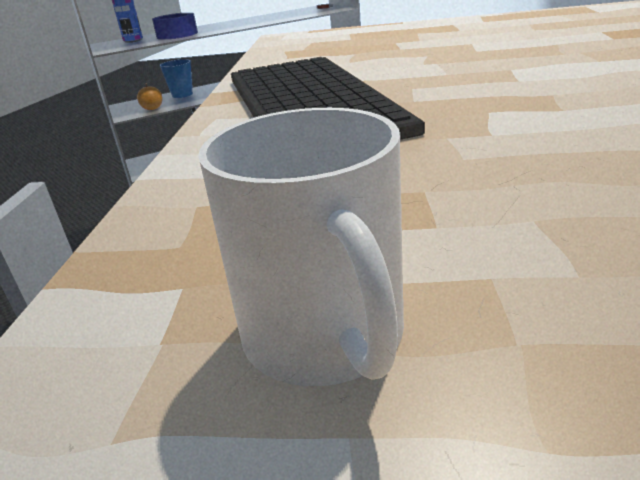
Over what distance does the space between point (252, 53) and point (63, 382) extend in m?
0.700

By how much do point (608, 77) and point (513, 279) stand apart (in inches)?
15.46

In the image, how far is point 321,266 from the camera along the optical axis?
0.638ft

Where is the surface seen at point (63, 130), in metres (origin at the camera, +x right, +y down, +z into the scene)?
(-1.509, -0.644, 3.111)

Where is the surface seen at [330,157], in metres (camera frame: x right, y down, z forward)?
(0.005, -0.039, 0.252)

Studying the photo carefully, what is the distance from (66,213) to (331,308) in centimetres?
218.2

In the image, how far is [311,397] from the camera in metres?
0.221

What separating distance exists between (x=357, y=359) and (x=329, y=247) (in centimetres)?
4.4

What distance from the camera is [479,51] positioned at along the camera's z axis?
70.6cm

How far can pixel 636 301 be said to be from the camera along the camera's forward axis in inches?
9.93

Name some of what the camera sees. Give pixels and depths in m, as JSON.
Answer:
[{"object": "mug", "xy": [300, 247], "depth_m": 0.190}]

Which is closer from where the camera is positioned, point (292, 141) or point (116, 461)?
point (116, 461)

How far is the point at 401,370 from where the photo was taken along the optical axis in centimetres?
22.9

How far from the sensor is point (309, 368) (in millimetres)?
221

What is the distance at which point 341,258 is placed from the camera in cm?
19.5

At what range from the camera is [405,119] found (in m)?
0.461

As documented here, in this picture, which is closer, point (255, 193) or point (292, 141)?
point (255, 193)

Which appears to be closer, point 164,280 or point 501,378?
point 501,378
